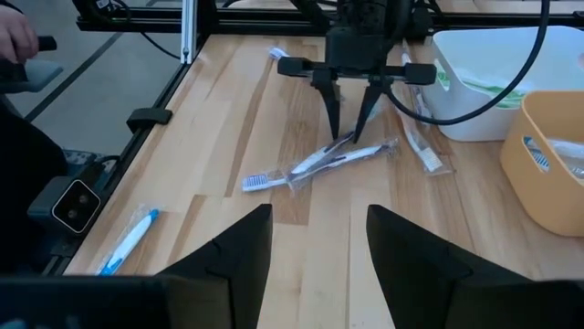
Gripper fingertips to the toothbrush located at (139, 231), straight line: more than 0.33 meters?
no
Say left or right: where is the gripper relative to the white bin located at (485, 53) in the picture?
left
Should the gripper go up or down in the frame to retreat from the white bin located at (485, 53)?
down
